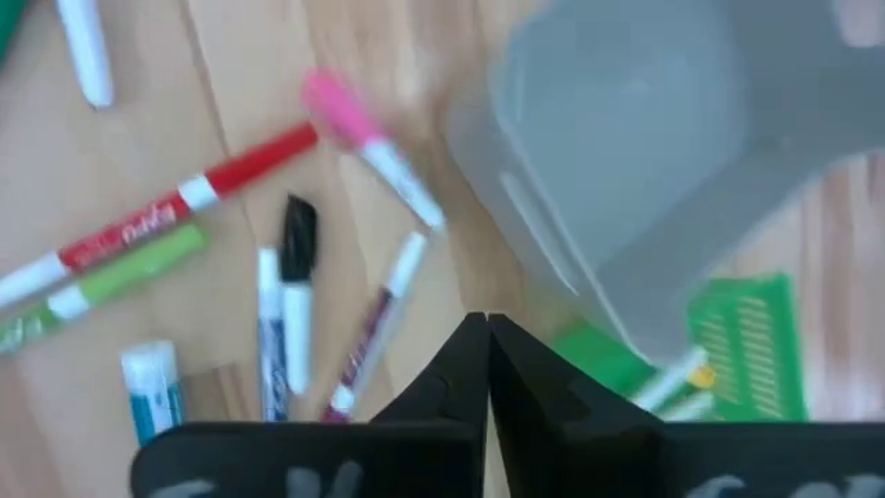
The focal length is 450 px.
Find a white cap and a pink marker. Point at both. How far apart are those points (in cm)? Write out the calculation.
White cap: pixel (148, 358), depth ≈ 18.1 cm
Pink marker: pixel (333, 104), depth ≈ 19.8 cm
Offset across the image ≈ 13.0 cm
Depth offset = 19.8 - 18.1 = 1.7 cm
Total distance = sqrt(offset across the image^2 + depth offset^2) = sqrt(13.0^2 + 1.7^2) = 13.1 cm
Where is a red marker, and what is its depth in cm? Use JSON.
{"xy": [226, 179], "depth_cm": 18.4}
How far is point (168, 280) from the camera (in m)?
0.19
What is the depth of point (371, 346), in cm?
21.9
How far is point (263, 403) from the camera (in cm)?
20.4
